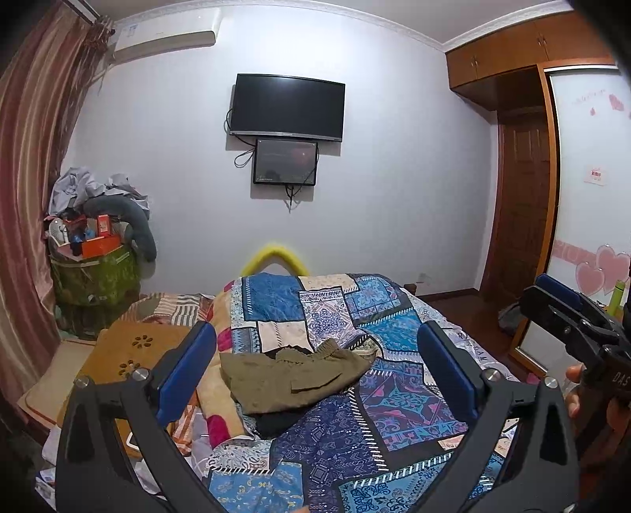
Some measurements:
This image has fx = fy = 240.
In terms of depth, which comes first from the camera: the olive pants @ (292, 375) or the television @ (288, 107)?
the olive pants
In terms of depth, which comes first from the camera: the smaller screen @ (286, 162) or the dark garment @ (276, 422)?
the dark garment
In terms of depth, which comes first from the camera: the bed @ (394, 414) or point (234, 352)?
the bed @ (394, 414)
